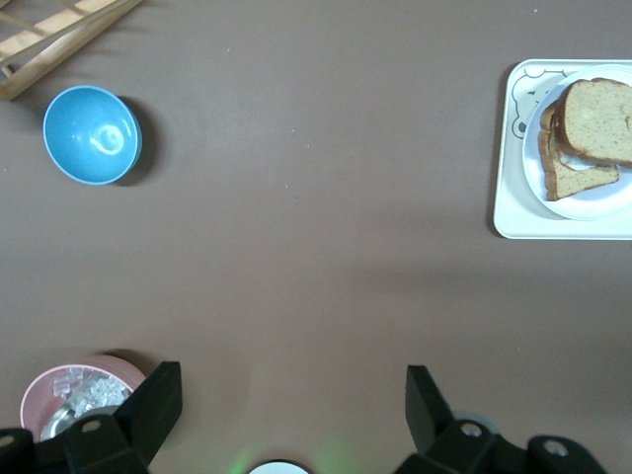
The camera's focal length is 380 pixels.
Input: Can you measure the surface at <337, 396> to the surface at <213, 33>?
(A) 62.0 cm (B) 167.0 cm (C) 101.8 cm
Output: A
Input: What's the distance from my viewpoint to the surface at <511, 249>?
(A) 62.1 cm (B) 29.2 cm
Output: A
Input: Tell me how far into the scene the surface at <213, 33> sits, measured from the camera.
(A) 56.0 cm (B) 19.4 cm (C) 33.0 cm
Output: A
Input: Estimate depth: the surface at <211, 108>.
(A) 14.2 cm (B) 58.1 cm (C) 28.7 cm
Output: B
Input: What's the as-the-crow-flies distance from the surface at <110, 98> to the surface at <511, 249>?
(A) 290.3 cm (B) 65.1 cm (C) 137.5 cm (D) 612.7 cm
Output: B
